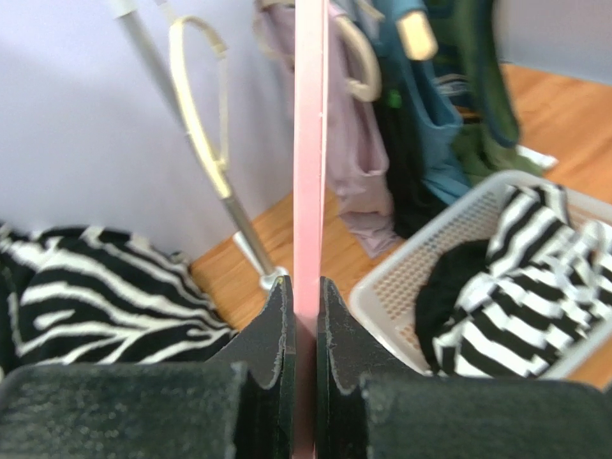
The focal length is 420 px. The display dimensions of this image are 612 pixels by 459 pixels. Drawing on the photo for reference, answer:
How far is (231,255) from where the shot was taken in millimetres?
924

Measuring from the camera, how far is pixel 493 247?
608mm

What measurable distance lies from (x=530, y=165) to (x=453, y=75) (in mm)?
215

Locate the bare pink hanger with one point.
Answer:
[310,143]

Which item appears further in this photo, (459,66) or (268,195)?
(268,195)

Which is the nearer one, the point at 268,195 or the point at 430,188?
the point at 430,188

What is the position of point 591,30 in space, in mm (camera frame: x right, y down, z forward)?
(599, -418, 858)

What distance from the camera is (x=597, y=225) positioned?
541 millimetres

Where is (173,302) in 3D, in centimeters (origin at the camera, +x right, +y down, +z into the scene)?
(-21.0, 11.7, 65.9)

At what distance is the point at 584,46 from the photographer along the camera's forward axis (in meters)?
0.891

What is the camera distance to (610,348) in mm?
529

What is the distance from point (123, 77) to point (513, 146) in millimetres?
654

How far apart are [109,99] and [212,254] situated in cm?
38.7

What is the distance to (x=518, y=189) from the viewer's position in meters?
0.631

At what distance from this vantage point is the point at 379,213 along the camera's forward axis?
734 millimetres

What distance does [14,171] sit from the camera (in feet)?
2.307

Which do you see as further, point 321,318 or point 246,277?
point 246,277

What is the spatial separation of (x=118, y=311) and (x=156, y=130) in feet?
1.169
